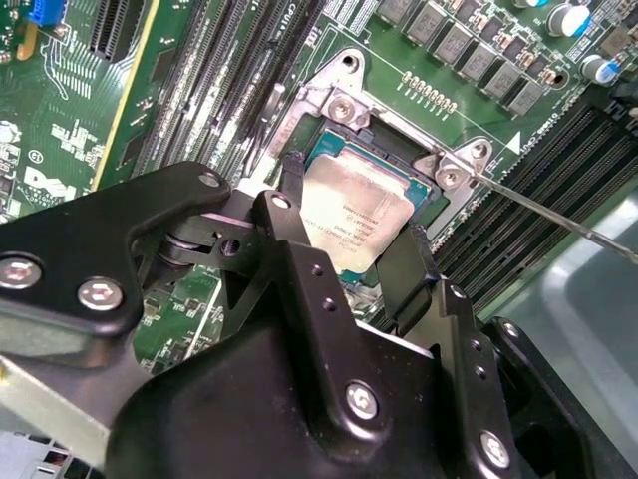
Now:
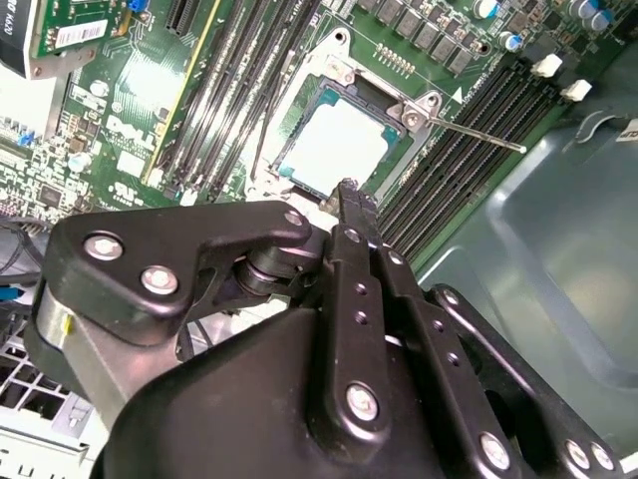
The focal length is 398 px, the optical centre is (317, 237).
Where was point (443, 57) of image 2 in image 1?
[500, 92]
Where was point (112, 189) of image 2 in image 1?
hidden
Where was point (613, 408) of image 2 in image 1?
out of view
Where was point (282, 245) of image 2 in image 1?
moved
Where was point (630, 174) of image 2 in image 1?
out of view
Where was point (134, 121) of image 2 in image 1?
[61, 174]
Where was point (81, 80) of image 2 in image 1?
out of view
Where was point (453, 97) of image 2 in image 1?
[507, 145]
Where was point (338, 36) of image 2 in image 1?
[347, 61]
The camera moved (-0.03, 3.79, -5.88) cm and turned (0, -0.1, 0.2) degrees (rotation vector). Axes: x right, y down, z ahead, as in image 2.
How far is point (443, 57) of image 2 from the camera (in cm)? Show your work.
In image 1: (500, 92)
Lens distortion: small
Without the rotation = (500, 92) rotated by (0, 0.1, -0.2) degrees = (500, 91)
Parallax in x = 500 - 443 = 57 px
Pixels from centre = 500 - 317 = 183 px
Depth = (focal length * move right - pixels from centre * move ahead) / parallax = (398 * (-0.03) - 183 * (-5.88)) / 57 = (-11.94 - (-1076.04)) / 57 = 1064.1 / 57 = 18.7 cm
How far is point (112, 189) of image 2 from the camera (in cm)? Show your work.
In image 1: hidden, so can't triangulate
Depth ~ 23.1 cm
